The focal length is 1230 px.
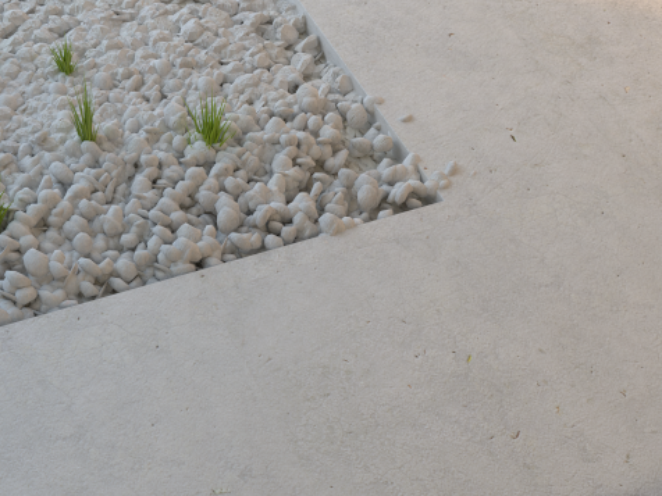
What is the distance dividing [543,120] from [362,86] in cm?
38

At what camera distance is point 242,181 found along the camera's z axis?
92.8 inches

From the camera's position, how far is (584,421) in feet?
6.74

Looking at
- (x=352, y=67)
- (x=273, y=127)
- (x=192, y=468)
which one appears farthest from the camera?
(x=352, y=67)

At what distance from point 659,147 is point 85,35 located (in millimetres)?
1225

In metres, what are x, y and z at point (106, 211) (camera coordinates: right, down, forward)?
(-0.42, -0.07, 2.29)

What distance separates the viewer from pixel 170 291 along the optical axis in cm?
217

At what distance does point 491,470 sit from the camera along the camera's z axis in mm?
1969

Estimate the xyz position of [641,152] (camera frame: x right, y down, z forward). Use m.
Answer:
(0.63, -0.19, 2.55)

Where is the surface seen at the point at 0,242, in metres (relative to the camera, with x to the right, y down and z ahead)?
(-0.59, -0.01, 2.19)

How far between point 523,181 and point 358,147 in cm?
34

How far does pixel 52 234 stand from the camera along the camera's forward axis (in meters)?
2.25

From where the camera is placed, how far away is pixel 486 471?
1.97 m

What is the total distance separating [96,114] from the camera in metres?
2.50

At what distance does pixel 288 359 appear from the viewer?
2.09 m

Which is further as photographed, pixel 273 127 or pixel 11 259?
pixel 273 127

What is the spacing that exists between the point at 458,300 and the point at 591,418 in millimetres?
325

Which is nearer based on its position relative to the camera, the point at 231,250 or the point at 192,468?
the point at 192,468

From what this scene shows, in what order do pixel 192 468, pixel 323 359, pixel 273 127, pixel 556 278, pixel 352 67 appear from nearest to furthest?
1. pixel 192 468
2. pixel 323 359
3. pixel 556 278
4. pixel 273 127
5. pixel 352 67

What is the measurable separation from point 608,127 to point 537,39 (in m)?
0.30

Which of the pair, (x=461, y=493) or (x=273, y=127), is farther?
(x=273, y=127)

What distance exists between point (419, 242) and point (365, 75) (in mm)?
484

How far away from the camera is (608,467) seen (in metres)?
1.99
